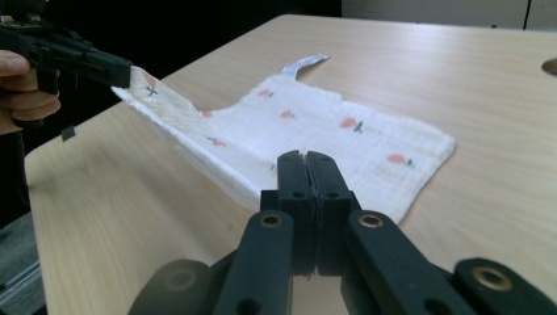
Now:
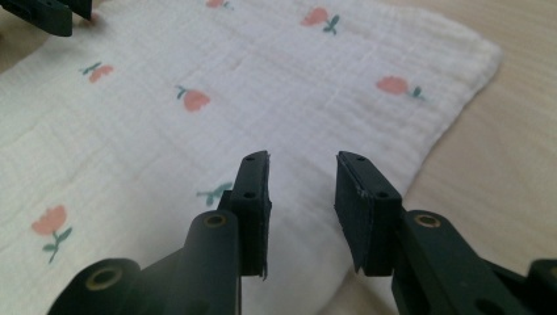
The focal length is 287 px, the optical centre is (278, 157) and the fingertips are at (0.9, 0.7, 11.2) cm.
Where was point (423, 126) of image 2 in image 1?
[414, 179]
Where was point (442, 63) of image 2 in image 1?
[423, 147]
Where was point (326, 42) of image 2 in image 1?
[356, 137]
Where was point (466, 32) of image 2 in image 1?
[435, 130]
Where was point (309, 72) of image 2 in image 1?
[348, 153]
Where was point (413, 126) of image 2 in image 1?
[408, 179]
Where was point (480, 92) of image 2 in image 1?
[445, 161]
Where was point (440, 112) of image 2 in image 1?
[423, 172]
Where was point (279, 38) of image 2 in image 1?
[327, 135]
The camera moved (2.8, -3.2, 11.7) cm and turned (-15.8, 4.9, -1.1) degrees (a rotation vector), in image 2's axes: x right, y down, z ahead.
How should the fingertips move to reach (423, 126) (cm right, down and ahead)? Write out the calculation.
Match in image 1: (414, 179)
Lens distortion: small
Corrected for the turn = (414, 179) rotated by (15.8, -4.9, 1.1) degrees = (387, 102)
Disparity in x = 387 - 423 = -36 px
Pixels from centre = 387 - 278 = 109 px
Depth = (focal length · move right - pixels from centre · move ahead) / disparity = (287 · 2.8 - 109 · 11.7) / (-36) = (803.6 - 1275.3) / (-36) = -471.7 / (-36) = 13.1 cm
Right of the camera = (x - centre x) · depth / focal length = (423 - 278) · 13.1 / 287 = 6.6 cm
Down from the camera = (y - centre y) · depth / focal length = (126 - 157) · 13.1 / 287 = -1.4 cm
Offset = (right, down, depth) - fingertips = (6.6, -1.4, 13.1) - (0.9, 0.7, 11.2) = (5.7, -2.1, 1.9) cm
Between the fingers? no
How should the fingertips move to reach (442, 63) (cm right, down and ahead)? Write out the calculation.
Match in image 1: (423, 147)
Lens distortion: small
Corrected for the turn = (423, 147) rotated by (15.8, -4.9, 1.1) degrees = (400, 70)
Disparity in x = 400 - 442 = -42 px
Pixels from centre = 400 - 278 = 122 px
Depth = (focal length · move right - pixels from centre · move ahead) / disparity = (287 · 2.8 - 122 · 11.7) / (-42) = (803.6 - 1427.4) / (-42) = -623.8 / (-42) = 14.9 cm
Right of the camera = (x - centre x) · depth / focal length = (442 - 278) · 14.9 / 287 = 8.5 cm
Down from the camera = (y - centre y) · depth / focal length = (63 - 157) · 14.9 / 287 = -4.9 cm
Offset = (right, down, depth) - fingertips = (8.5, -4.9, 14.9) - (0.9, 0.7, 11.2) = (7.6, -5.6, 3.7) cm
Between the fingers? no
